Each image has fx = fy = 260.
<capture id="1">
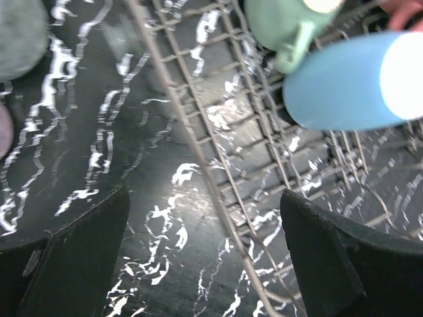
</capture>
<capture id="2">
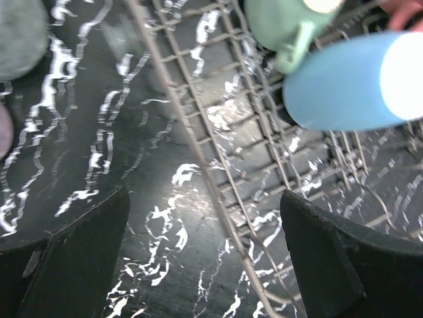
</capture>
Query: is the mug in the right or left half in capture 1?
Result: right
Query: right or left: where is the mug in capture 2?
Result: right
